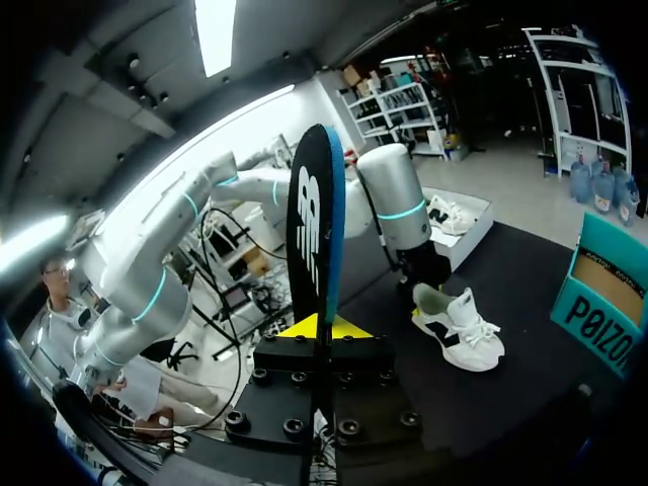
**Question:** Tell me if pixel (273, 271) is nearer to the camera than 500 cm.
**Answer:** yes

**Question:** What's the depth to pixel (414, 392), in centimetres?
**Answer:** The camera is 36.7 cm from pixel (414, 392).

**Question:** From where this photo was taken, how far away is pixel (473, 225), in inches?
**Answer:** I'd estimate 22.1 in.

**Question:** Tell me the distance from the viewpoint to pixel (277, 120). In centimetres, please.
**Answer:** Around 416.2 cm.

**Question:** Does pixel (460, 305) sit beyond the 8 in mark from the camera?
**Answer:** yes

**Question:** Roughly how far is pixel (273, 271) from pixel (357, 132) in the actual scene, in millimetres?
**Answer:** 4061 mm

